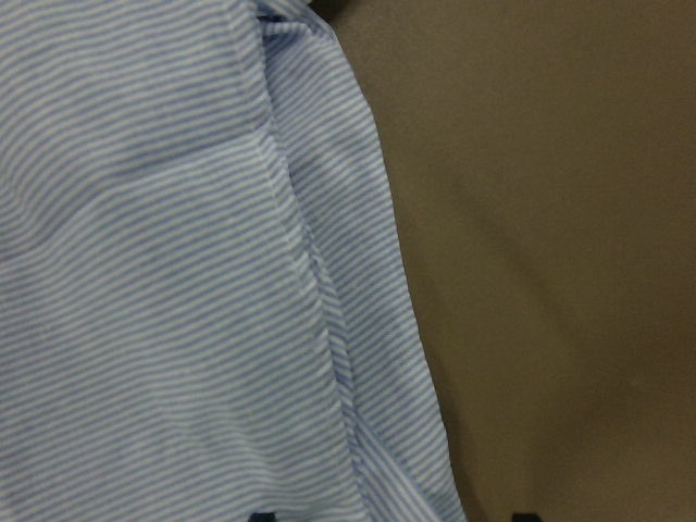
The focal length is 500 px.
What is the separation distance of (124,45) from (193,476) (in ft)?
0.38

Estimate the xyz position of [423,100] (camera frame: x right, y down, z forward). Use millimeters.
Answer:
(24, -52, 165)

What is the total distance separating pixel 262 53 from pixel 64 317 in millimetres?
94

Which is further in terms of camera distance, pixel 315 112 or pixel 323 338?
pixel 315 112

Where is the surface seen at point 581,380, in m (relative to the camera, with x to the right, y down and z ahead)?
(0.072, 0.037, 0.155)

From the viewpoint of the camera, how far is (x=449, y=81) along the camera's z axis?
0.17 metres

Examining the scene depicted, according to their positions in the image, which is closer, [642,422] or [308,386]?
[308,386]

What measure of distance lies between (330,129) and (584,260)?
0.09 m

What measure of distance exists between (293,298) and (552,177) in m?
0.09

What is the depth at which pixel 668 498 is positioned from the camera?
0.499 feet

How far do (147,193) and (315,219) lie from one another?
0.159 feet

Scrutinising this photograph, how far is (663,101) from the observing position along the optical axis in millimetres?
164

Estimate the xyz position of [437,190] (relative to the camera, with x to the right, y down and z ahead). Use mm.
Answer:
(28, -22, 162)

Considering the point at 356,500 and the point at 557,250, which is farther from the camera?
the point at 557,250

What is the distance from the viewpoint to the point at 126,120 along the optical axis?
128 mm

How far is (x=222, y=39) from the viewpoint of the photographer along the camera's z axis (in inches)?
5.25

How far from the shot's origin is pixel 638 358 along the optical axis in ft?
0.51

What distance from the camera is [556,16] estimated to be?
16.8 centimetres

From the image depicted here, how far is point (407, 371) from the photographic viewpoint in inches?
5.97

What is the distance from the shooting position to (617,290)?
0.16 metres

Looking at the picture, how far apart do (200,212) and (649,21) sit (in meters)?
0.16
